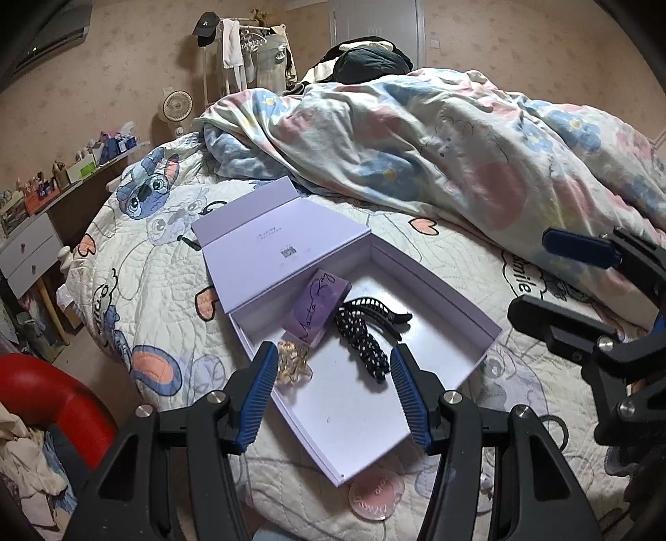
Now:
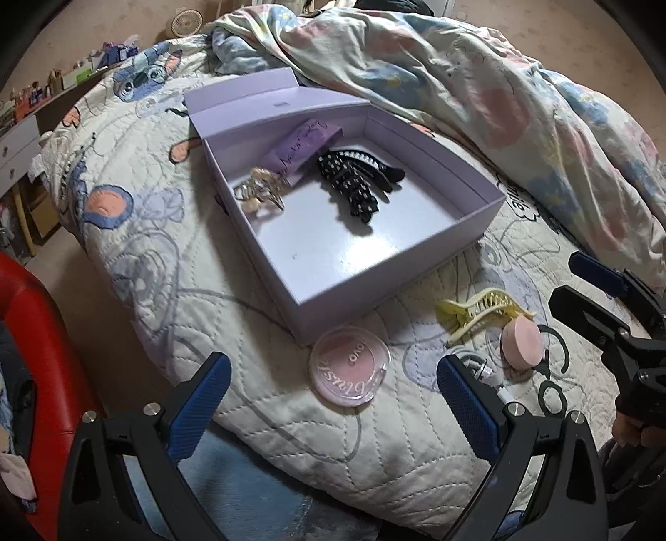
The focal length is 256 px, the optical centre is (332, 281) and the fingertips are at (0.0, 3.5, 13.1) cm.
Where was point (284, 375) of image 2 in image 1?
[332, 506]
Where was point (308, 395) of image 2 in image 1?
[349, 515]
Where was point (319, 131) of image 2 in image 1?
[329, 288]
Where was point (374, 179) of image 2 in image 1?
[385, 329]
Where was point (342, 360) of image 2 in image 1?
[371, 493]
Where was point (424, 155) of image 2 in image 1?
[429, 288]
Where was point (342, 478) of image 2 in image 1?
out of view
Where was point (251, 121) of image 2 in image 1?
[266, 287]
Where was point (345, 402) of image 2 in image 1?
[374, 518]
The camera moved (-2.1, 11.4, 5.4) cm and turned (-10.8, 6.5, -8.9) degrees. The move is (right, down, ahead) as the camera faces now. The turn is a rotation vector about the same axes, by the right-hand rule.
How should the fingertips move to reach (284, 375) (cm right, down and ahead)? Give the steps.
In image 1: (332, 506)
Lens distortion: too large to triangulate
Depth ≈ 15.2 cm
Right of the camera ≈ -3.0 cm
Down from the camera ≈ 5.9 cm
From the fingertips = (right, down, depth) − fingertips = (-3.0, 5.9, 15.2) − (0.0, 3.5, 13.1) = (-3.0, 2.4, 2.1) cm
Would the fingertips close on that exact spot? no
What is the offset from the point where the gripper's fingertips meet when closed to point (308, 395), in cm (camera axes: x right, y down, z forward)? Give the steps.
In image 1: (349, 515)
Lens distortion: too large to triangulate
Depth ≈ 14.7 cm
Right of the camera ≈ -1.5 cm
Down from the camera ≈ 7.0 cm
From the fingertips = (right, down, depth) − fingertips = (-1.5, 7.0, 14.7) − (0.0, 3.5, 13.1) = (-1.5, 3.5, 1.6) cm
Would the fingertips close on that exact spot? no
